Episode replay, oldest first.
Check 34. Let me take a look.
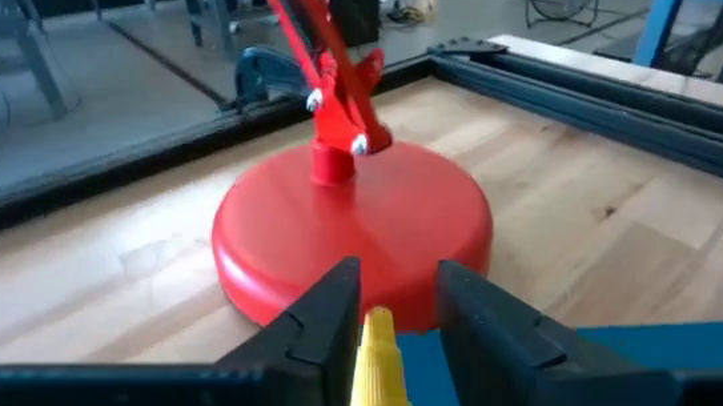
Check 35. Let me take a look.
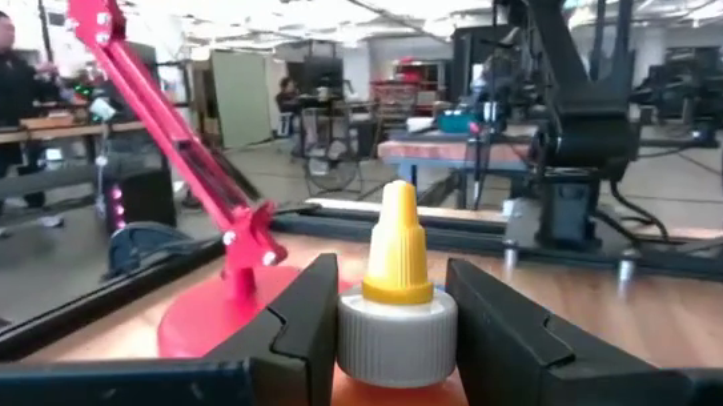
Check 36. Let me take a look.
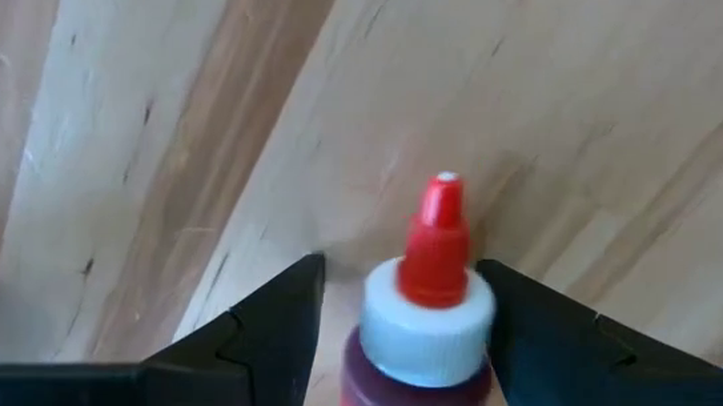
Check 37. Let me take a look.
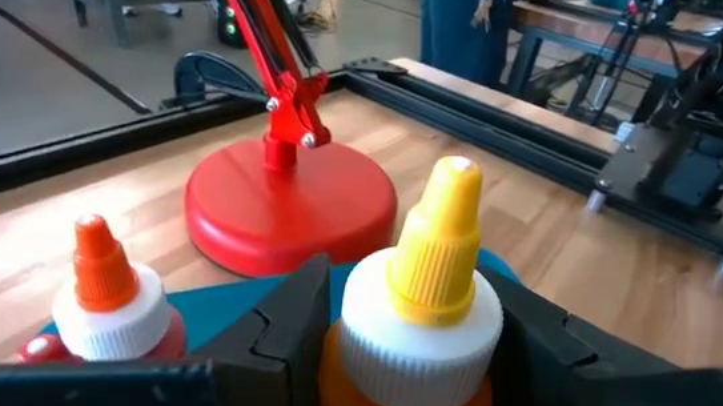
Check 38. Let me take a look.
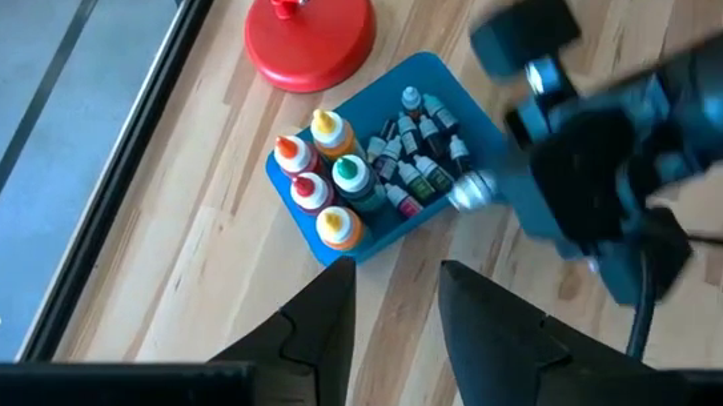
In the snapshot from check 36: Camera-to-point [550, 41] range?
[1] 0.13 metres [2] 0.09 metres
2

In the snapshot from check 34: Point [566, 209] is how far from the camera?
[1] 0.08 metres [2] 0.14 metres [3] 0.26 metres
3

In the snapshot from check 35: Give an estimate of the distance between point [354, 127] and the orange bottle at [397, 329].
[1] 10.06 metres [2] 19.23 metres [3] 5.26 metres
3

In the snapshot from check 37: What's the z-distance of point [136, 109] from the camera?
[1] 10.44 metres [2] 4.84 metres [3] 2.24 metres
3

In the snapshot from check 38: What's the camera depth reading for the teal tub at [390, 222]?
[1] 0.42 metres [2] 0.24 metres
1

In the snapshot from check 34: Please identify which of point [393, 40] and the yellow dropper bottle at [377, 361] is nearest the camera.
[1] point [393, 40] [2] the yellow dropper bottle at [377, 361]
2

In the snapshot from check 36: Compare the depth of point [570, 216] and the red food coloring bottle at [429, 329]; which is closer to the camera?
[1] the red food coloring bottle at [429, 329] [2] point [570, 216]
1

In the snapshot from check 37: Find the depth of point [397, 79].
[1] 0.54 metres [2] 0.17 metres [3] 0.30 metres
1

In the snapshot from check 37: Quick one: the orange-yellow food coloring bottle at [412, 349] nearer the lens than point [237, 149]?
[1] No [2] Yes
2

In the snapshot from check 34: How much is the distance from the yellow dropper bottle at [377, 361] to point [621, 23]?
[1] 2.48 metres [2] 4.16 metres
2

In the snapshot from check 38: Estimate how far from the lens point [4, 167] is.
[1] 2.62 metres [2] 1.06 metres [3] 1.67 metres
3

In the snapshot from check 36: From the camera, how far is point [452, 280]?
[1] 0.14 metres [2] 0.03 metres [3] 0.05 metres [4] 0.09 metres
4

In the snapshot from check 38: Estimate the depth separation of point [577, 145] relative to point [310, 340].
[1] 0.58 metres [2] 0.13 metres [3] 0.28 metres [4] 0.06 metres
2

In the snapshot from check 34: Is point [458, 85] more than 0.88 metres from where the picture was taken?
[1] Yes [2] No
2

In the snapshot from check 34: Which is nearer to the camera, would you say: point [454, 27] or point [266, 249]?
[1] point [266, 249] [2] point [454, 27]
1

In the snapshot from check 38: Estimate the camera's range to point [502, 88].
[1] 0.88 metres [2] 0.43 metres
2

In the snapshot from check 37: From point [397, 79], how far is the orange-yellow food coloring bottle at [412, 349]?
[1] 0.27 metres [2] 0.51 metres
2

